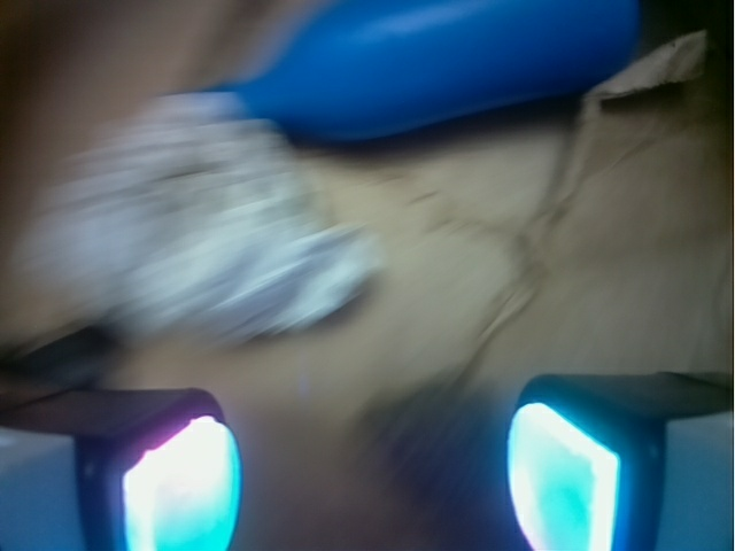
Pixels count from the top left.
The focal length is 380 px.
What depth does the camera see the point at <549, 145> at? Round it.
0.10 m
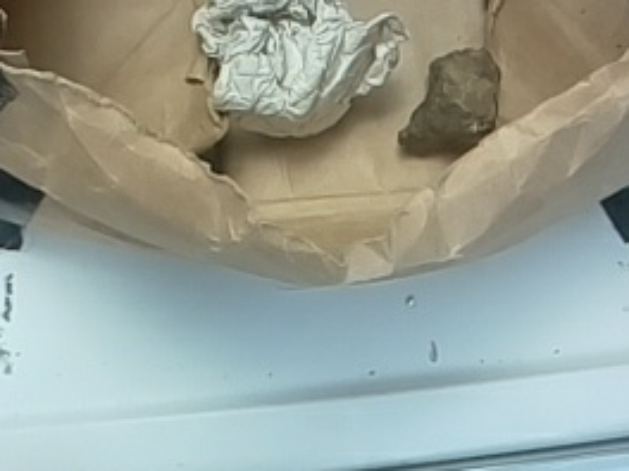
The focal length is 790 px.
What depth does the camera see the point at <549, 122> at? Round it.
0.17 m
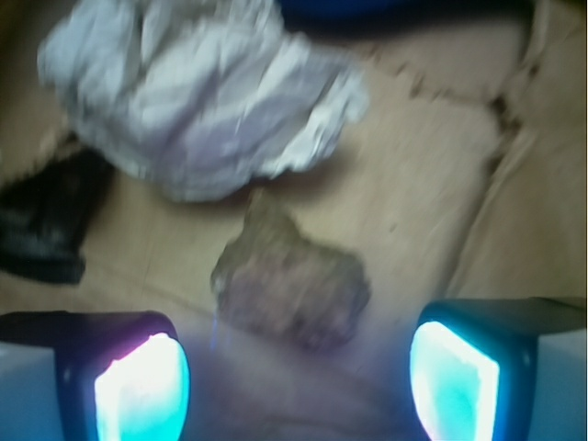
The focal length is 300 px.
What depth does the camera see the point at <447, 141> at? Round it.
0.08 m
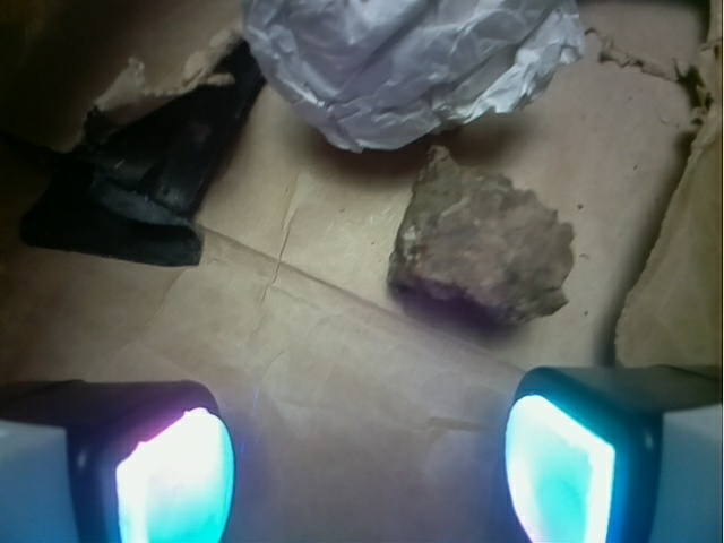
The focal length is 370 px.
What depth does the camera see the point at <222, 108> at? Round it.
0.09 m
